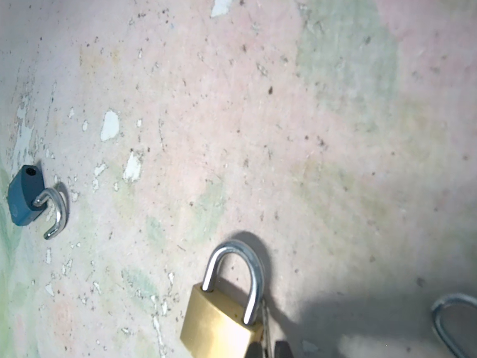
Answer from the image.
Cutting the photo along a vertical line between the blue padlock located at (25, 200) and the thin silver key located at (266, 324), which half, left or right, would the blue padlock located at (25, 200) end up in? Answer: left
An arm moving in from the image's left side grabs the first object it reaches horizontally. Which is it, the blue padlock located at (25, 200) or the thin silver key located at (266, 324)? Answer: the blue padlock
